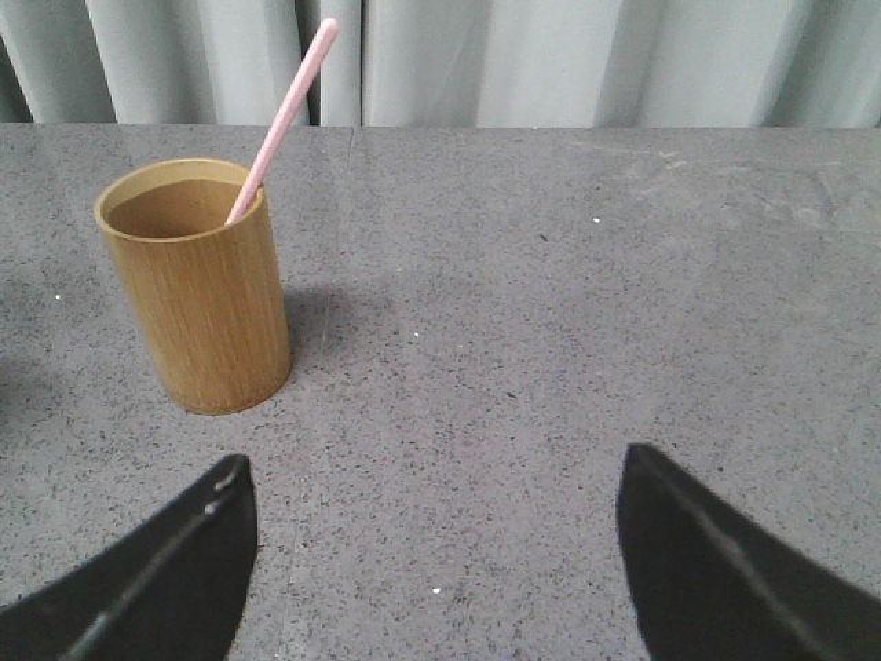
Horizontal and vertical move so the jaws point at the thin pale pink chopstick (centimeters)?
left by 5.4 cm; up by 8.4 cm
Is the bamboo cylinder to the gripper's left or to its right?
left
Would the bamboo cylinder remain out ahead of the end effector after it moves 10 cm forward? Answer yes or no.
yes
